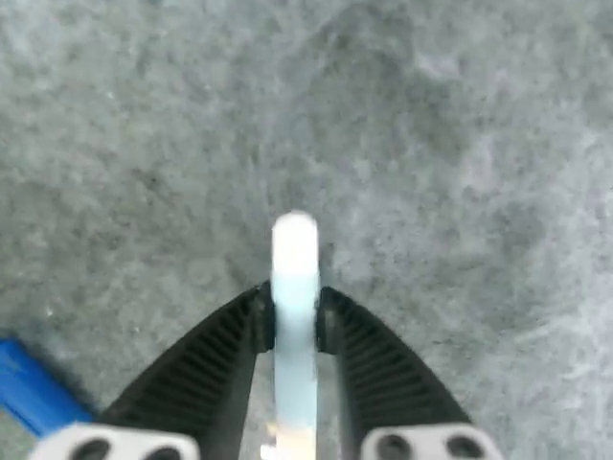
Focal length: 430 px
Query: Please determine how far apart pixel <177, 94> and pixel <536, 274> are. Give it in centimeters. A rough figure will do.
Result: 12
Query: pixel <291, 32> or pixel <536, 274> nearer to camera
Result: pixel <291, 32>
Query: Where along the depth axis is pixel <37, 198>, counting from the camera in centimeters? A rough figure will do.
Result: 11
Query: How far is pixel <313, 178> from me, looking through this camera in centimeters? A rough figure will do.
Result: 12
